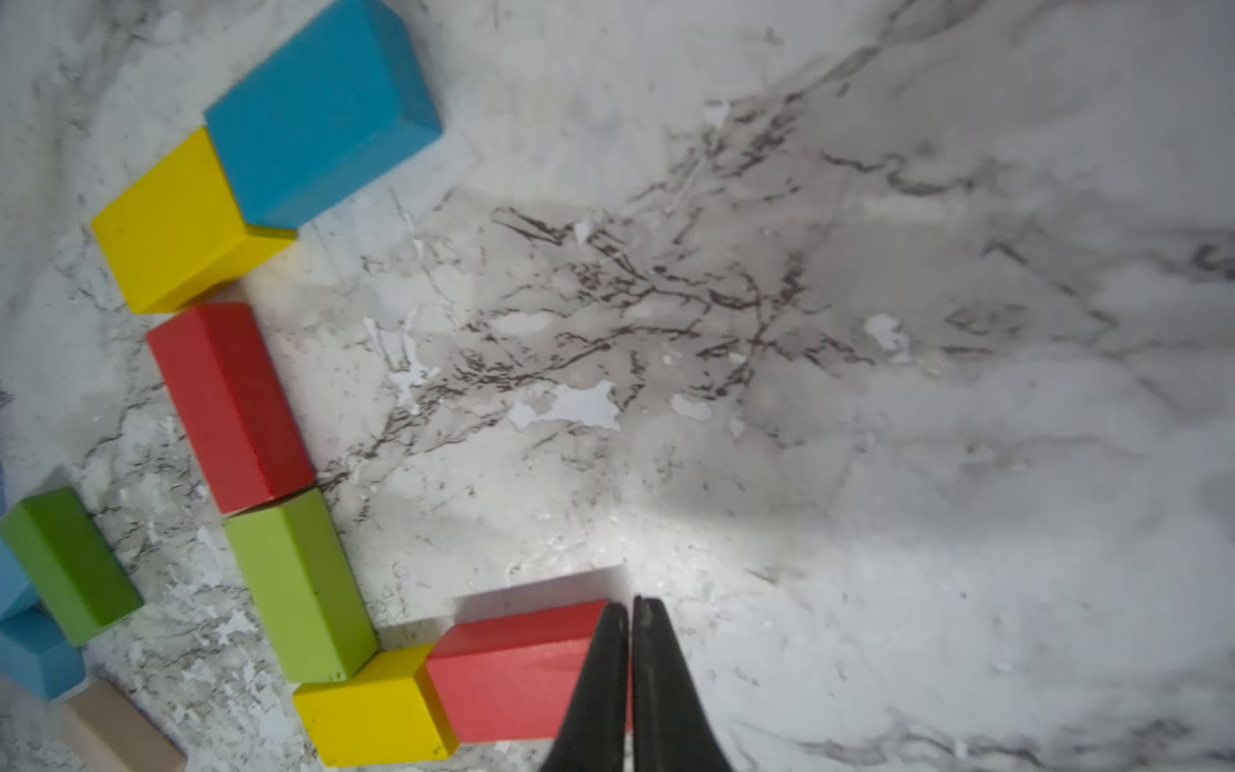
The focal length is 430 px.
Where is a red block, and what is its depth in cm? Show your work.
Pixel: (208, 347)
Endpoints: (183, 425), (279, 385)
Span in the image = √((279 - 183)² + (425 - 385)²) = 104 px
Actual span ≈ 3.2 cm
Distance from the camera = focal length · actual span / span in the image = 430 · 3.2 / 104 = 13.2 cm
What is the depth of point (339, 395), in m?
0.14
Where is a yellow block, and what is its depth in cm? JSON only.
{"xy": [177, 239], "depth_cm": 12.7}
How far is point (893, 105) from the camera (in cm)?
8.8
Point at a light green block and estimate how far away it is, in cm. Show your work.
Pixel: (285, 540)
Endpoints: (271, 506), (336, 680)
Span in the image = √((336 - 271)² + (680 - 506)²) = 186 px
Actual span ≈ 6.0 cm
Distance from the camera = focal length · actual span / span in the image = 430 · 6.0 / 186 = 13.9 cm
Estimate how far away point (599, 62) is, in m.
0.10
